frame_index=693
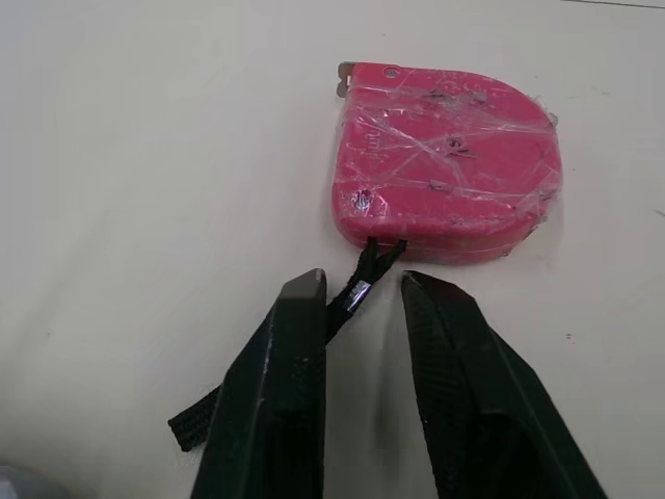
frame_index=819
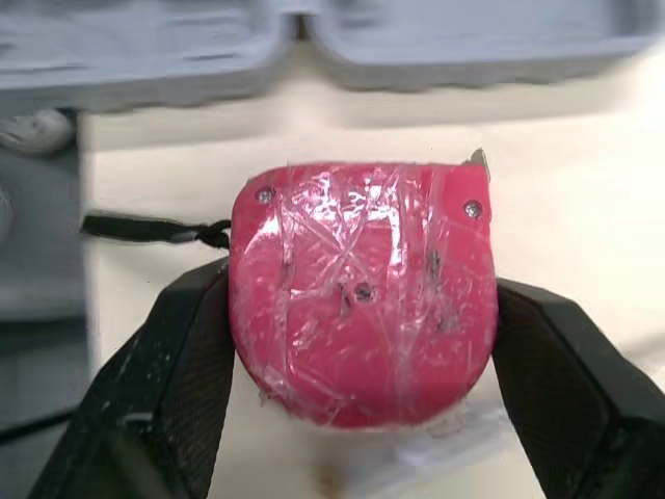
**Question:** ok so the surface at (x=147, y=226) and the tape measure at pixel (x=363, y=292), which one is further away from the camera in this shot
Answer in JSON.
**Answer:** {"result": "surface at (x=147, y=226)"}

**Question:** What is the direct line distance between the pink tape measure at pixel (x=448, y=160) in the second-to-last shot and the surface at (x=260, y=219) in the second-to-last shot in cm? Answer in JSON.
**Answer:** {"result_cm": 5.3}

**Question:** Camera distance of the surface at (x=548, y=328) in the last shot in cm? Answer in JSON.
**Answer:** {"result_cm": 7.2}

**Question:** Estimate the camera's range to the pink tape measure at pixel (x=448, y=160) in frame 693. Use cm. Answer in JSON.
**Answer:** {"result_cm": 10.2}

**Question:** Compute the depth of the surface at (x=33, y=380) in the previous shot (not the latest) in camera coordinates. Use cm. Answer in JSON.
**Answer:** {"result_cm": 9.2}

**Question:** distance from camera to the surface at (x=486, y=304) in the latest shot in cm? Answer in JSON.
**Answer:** {"result_cm": 8.3}

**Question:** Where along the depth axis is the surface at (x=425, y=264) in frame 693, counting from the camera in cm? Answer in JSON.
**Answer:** {"result_cm": 10.7}

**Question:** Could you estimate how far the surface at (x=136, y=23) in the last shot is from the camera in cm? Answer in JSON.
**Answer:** {"result_cm": 12.7}

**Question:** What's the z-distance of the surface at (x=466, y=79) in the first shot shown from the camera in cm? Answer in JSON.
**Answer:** {"result_cm": 11.3}

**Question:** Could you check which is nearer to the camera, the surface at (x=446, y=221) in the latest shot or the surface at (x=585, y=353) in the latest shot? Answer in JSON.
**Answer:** {"result": "surface at (x=585, y=353) in the latest shot"}

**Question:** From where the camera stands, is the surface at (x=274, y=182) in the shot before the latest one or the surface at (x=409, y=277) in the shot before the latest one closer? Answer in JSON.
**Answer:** {"result": "surface at (x=409, y=277) in the shot before the latest one"}

